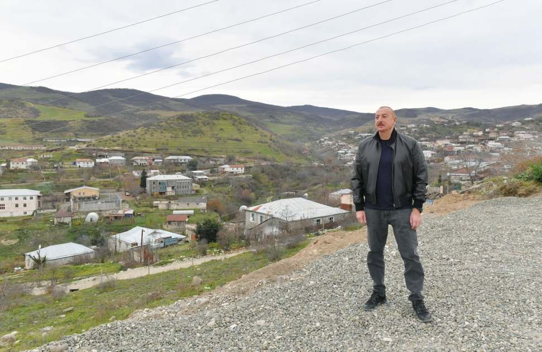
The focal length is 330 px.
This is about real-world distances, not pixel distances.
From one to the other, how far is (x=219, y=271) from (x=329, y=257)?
6672 millimetres

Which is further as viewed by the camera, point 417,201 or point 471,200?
point 471,200

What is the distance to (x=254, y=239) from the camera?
2189 cm

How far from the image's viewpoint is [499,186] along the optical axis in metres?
12.1

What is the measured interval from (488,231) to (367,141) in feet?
17.0

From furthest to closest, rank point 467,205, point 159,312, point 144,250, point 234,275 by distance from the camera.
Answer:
point 144,250
point 467,205
point 234,275
point 159,312

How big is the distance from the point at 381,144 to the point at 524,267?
126 inches

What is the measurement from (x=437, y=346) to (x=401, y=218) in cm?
116

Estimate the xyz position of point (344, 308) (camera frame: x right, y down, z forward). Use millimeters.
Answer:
(821, 1483, 3750)

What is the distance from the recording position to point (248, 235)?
80.4ft

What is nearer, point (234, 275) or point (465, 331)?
point (465, 331)

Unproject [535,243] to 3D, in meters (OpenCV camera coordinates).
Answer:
(4.75, 1.21, 6.01)

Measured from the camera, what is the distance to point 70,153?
71.4 metres

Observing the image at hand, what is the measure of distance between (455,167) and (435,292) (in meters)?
40.7

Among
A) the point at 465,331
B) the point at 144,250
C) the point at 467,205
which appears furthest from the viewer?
the point at 144,250

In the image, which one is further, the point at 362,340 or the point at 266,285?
the point at 266,285

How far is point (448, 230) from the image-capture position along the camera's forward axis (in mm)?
7445

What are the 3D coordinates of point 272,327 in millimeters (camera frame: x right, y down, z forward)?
(12, 1602, 3529)

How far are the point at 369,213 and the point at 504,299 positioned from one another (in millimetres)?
1820

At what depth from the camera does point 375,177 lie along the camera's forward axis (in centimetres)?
343

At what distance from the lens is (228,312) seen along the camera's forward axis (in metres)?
4.03

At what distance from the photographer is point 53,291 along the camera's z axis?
13.5 m

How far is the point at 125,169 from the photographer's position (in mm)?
65312
